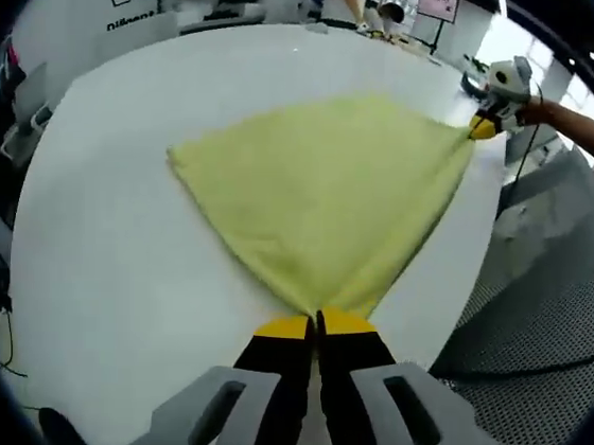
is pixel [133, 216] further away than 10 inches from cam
no
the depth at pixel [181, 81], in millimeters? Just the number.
297
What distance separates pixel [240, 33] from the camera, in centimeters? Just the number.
59.7
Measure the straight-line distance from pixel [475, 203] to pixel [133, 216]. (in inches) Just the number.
13.8
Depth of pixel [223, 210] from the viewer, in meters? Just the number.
0.155
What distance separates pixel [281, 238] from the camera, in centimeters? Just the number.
14.5
